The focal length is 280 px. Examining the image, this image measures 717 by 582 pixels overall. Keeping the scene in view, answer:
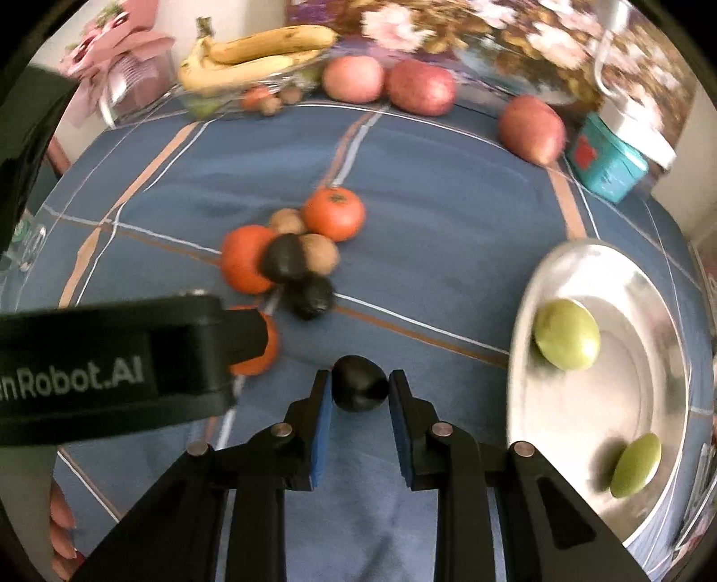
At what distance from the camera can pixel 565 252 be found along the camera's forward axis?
0.453 feet

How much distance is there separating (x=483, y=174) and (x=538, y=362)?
15.8 cm

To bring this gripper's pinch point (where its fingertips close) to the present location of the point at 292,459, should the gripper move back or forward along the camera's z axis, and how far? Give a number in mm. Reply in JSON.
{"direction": "back", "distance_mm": 61}

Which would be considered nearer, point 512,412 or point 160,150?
point 512,412

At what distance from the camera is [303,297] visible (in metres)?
0.140

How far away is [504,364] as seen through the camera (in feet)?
0.468

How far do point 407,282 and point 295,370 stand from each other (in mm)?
82

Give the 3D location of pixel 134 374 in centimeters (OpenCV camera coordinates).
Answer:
(-4.6, 1.4, 4.1)

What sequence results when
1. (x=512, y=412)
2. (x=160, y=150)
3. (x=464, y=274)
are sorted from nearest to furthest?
(x=512, y=412) → (x=464, y=274) → (x=160, y=150)

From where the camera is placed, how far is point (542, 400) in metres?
0.134

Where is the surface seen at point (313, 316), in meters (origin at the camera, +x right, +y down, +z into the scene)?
(-0.023, 0.005, 0.142)

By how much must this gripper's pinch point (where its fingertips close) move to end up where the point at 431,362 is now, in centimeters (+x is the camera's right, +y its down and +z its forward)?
(3.9, -0.6, 1.5)

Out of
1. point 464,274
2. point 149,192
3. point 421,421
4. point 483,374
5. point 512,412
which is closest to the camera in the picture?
point 421,421

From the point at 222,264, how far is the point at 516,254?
0.620 ft

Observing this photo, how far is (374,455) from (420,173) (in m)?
0.200

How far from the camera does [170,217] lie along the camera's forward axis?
18.3 cm

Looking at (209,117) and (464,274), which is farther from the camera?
(209,117)

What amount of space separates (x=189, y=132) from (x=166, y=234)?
0.590ft

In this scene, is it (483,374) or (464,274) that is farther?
(464,274)

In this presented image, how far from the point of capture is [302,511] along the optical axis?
11.1 centimetres

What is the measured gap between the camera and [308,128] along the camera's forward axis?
0.225 metres

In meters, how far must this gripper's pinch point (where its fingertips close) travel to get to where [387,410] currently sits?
0.022

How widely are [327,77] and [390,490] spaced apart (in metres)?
0.373

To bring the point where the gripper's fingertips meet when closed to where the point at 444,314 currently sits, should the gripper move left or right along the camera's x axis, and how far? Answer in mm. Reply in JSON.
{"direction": "right", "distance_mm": 50}

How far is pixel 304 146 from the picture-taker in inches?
8.28

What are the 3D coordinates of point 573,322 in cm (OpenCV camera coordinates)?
(11.9, 0.8, 11.7)

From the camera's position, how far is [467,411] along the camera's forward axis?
13.3cm
